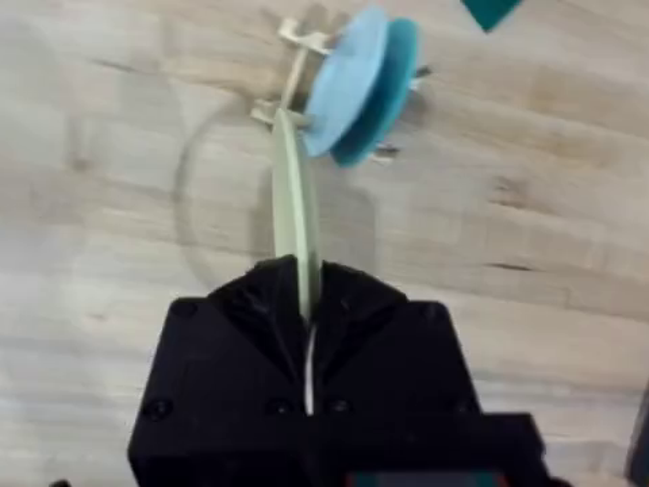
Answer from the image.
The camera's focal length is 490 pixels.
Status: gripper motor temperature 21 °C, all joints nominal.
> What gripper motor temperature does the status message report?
The status message reports a gripper motor temperature of 21 °C.
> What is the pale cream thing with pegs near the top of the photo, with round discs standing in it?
It looks like a small dish rack.
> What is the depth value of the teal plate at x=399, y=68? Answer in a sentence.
From the lens, the teal plate at x=399, y=68 is about 333 millimetres away.
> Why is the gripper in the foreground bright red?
The gripper isn't bright red; it is black.
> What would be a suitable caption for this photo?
A black robotic gripper holds a plate edge-on beside a small rack on a wooden surface.
